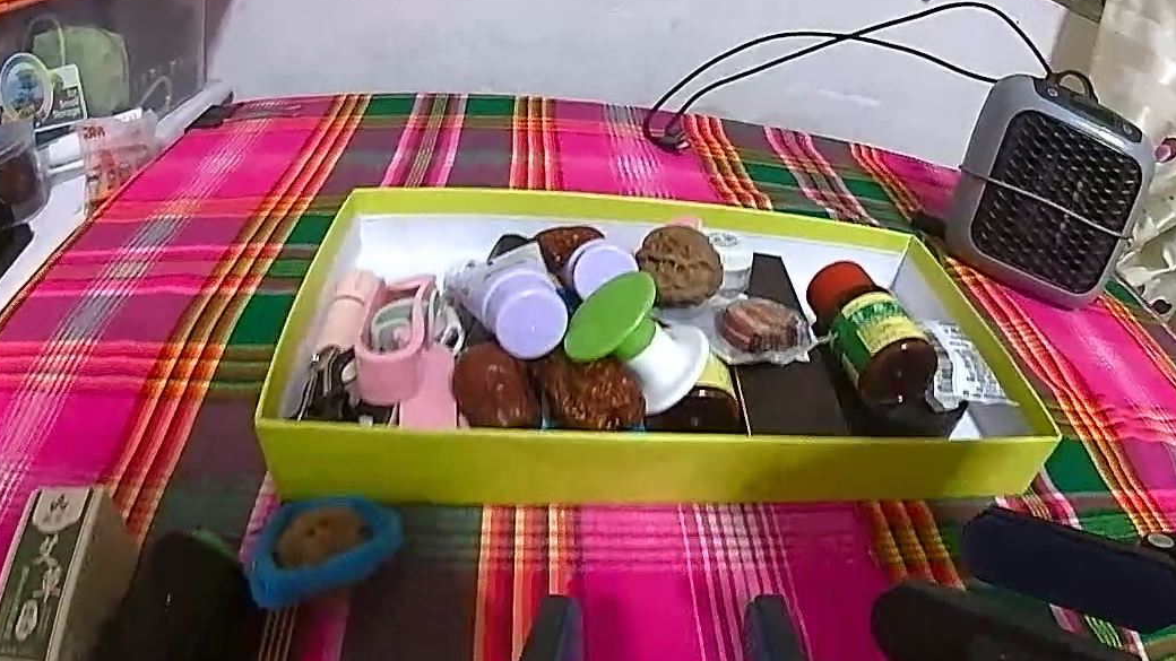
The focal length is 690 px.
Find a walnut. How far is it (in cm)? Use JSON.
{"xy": [322, 539], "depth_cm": 16.4}
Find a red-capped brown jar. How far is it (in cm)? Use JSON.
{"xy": [871, 336], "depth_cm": 23.3}
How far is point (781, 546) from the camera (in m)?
0.220
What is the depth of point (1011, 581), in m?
0.148
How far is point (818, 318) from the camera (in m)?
0.261
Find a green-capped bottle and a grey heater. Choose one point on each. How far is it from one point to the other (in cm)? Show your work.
Green-capped bottle: at (611, 319), depth ≈ 20.0 cm
Grey heater: at (1052, 206), depth ≈ 35.5 cm
Difference in the image plane ≈ 27.0 cm
Depth difference = 35.5 - 20.0 = 15.5 cm
Distance = √(difference in the image plane² + depth difference²) = √(27.0² + 15.5²) = 31.1 cm
